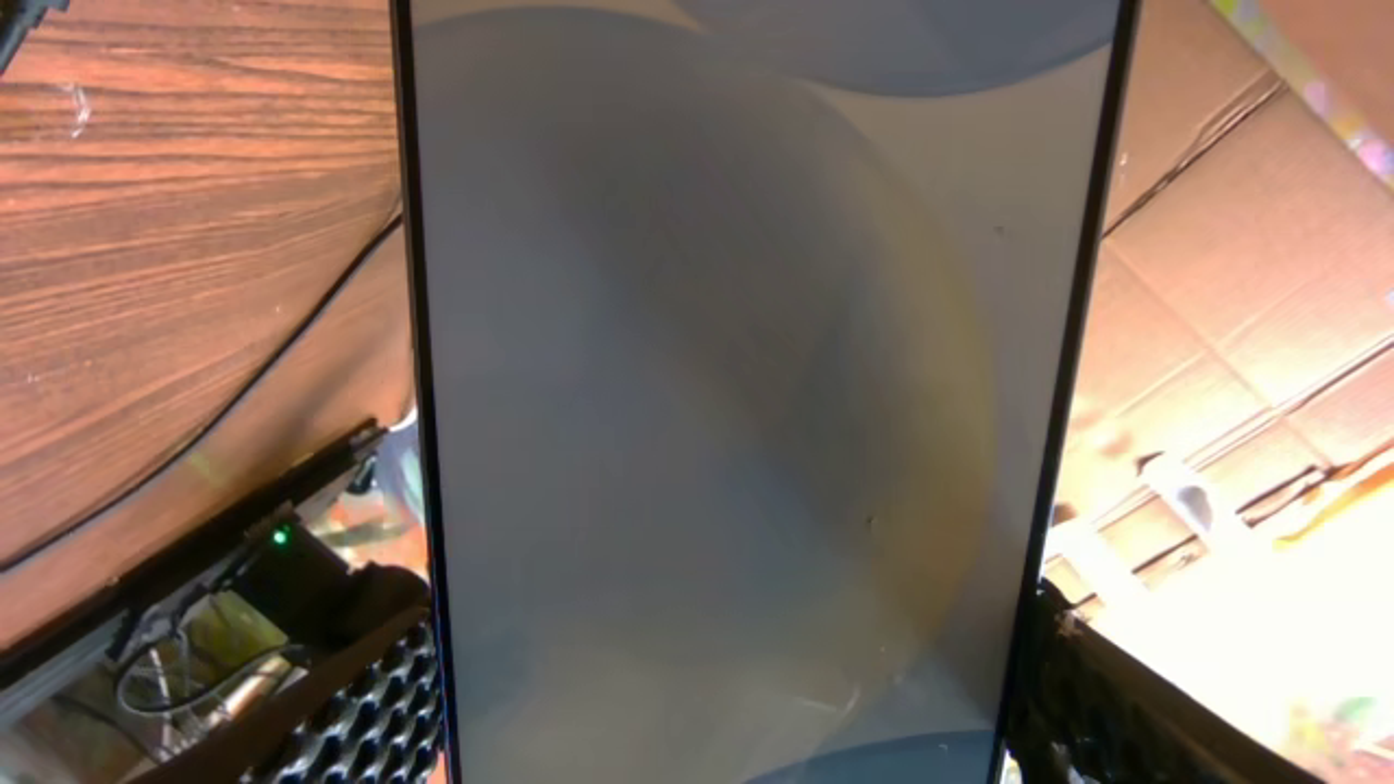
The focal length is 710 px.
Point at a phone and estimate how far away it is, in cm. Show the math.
Pixel: (752, 199)
Edges: (419, 391), (1068, 391)
Apparent size = 1068 - 419 = 649 px
Actual size ≈ 7.4 cm
Depth = focal length · actual size / apparent size = 710 · 7.4 / 649 = 8.1 cm
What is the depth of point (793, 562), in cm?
8.7
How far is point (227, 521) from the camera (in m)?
0.476
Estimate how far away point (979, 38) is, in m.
0.069
